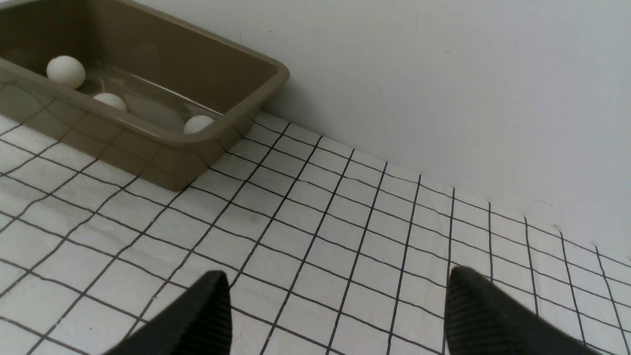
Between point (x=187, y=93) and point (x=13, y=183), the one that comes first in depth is point (x=13, y=183).
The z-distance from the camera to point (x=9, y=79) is 410mm.
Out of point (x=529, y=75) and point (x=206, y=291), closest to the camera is point (x=206, y=291).
